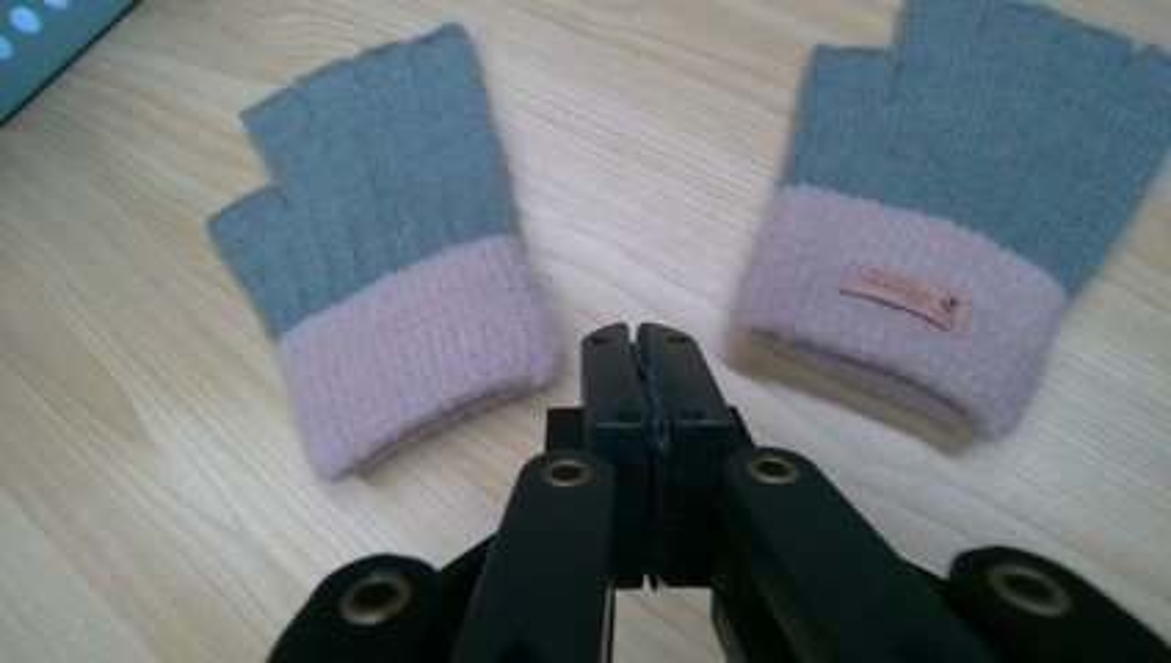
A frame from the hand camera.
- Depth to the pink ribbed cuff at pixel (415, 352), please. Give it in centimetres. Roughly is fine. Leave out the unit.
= 19
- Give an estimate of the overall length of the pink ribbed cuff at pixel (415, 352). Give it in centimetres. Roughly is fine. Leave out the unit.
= 8
